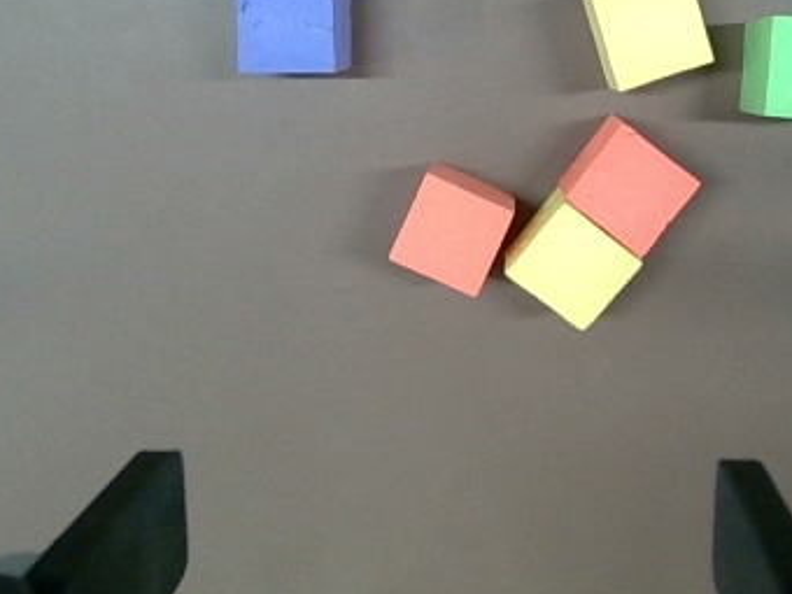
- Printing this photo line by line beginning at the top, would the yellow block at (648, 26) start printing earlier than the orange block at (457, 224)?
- Yes
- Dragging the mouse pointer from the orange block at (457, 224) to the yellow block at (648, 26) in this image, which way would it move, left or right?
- Right
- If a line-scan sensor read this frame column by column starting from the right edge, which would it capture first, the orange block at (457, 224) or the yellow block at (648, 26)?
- The yellow block
